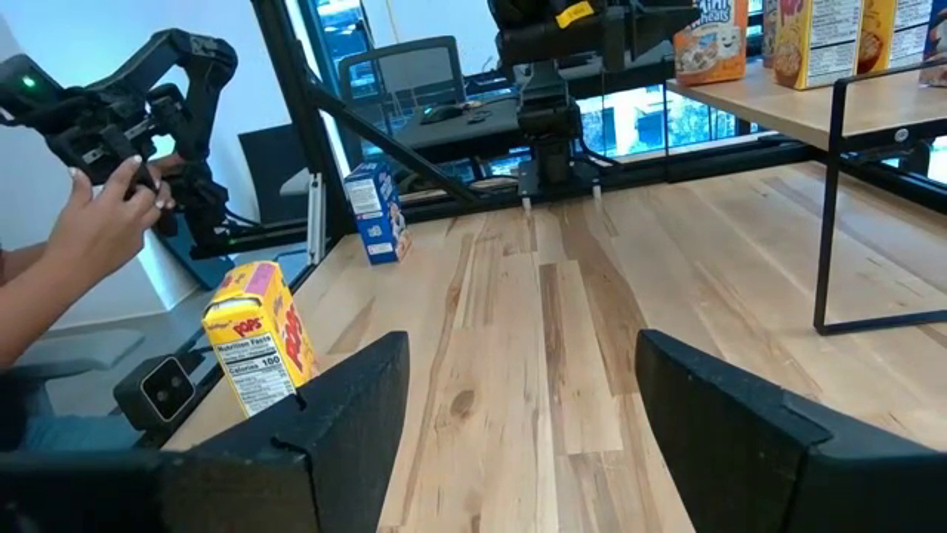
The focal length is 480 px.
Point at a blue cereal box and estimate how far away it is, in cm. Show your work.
Position in the image: (370, 182)
Edge pixels: (362, 163), (394, 260)
Apparent span = √((394 − 362)² + (260 − 163)²) = 102 px
Actual span ≈ 13.2 cm
Distance = focal length × actual span / apparent span = 480 × 13.2 / 102 = 62.1 cm
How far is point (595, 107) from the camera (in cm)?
109.9
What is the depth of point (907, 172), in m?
0.55
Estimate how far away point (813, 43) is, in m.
0.41
